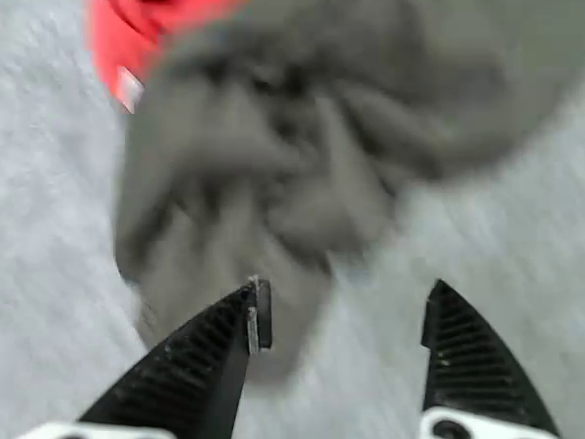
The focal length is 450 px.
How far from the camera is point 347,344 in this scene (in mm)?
206

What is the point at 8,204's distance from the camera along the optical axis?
0.659 feet

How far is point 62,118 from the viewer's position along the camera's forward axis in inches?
7.89

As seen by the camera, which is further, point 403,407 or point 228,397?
point 403,407

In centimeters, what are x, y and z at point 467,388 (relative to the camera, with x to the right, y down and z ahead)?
(3.3, 3.2, 8.6)

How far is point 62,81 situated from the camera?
200 millimetres

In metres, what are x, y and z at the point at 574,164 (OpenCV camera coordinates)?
(0.129, -0.025, 0.208)

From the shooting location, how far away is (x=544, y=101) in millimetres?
201

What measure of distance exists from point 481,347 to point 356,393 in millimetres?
121

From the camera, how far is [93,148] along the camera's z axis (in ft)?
0.659

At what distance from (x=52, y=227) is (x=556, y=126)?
9.06 inches

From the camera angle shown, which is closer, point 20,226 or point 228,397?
point 228,397

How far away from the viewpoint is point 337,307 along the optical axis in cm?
20.5

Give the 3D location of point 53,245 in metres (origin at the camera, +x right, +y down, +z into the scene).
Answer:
(-0.107, 0.012, 0.201)

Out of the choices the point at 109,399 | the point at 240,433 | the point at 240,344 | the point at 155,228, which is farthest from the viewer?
the point at 240,433

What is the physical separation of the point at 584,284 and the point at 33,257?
250mm

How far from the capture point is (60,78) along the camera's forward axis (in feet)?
0.657

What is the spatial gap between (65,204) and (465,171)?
0.589 ft

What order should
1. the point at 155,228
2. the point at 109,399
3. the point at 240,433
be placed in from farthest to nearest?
the point at 240,433 > the point at 155,228 > the point at 109,399

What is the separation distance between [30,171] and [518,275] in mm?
225

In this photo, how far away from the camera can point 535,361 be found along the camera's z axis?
208 mm

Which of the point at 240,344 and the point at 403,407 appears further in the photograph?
the point at 403,407

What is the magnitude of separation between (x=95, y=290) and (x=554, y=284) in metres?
0.208
